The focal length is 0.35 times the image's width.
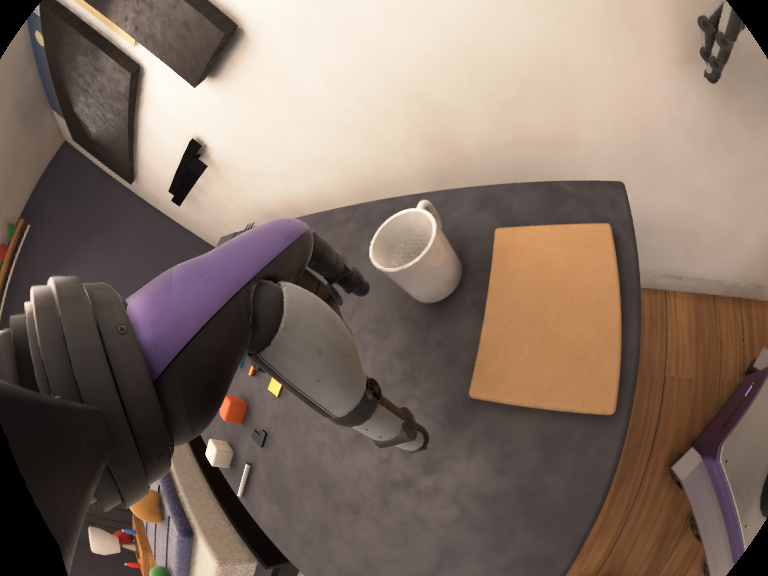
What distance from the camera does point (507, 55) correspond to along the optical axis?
325 mm

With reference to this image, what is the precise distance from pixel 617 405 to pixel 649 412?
2.646 feet

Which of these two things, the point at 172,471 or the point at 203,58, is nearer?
the point at 203,58

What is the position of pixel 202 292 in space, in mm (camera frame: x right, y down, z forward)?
(-70, 2, 88)

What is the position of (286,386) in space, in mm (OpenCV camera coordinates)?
(-53, 53, 133)

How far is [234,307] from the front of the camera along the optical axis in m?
0.099

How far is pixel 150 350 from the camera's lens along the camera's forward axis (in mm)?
62

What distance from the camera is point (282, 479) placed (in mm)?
355

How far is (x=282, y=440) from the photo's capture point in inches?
15.55

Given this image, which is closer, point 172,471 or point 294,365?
point 294,365

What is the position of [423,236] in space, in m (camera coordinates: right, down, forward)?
(0.054, -0.071, 0.364)

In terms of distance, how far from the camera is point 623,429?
0.529ft

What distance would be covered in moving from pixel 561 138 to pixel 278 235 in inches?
24.01

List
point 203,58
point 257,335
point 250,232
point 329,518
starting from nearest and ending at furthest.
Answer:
point 257,335
point 250,232
point 329,518
point 203,58

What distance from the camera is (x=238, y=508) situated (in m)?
1.029

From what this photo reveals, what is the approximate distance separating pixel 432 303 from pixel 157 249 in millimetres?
2914

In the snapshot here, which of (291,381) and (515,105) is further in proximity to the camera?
(515,105)

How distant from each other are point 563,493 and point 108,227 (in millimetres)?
3249

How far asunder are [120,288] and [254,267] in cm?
297.8

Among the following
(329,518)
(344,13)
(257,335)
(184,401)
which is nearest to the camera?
(184,401)

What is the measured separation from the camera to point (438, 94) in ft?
1.536

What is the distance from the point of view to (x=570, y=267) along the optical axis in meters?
0.252

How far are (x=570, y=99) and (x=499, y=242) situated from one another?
378 millimetres
